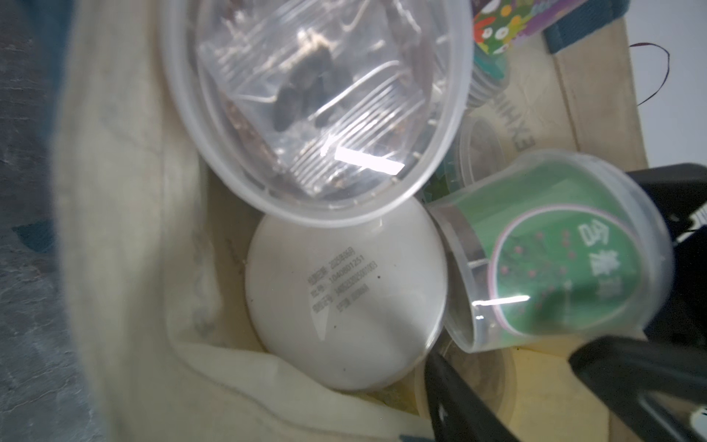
<question>How far away from the viewer does the spot at pixel (580, 234) sit in centimeters? Roughly is fine. Digits only.</question>
<answer>10</answer>
<question>How far away from the viewer does the spot at pixel (519, 203) sit in centimeters? Roughly is fine. Digits only.</question>
<answer>11</answer>
<question>How far away from the viewer does the spot at pixel (266, 406) sit in centimeters? Roughly is fine. Digits only.</question>
<answer>7</answer>
<question>How far away from the viewer does the spot at pixel (462, 407) sit in centimeters? Roughly is fine. Digits only.</question>
<answer>7</answer>
<question>How far away from the viewer does the spot at pixel (217, 423) sit in centimeters? Roughly is fine. Digits only.</question>
<answer>7</answer>
<question>How far away from the viewer does the spot at pixel (495, 239) sit in centimeters? Roughly is fine. Digits only.</question>
<answer>11</answer>
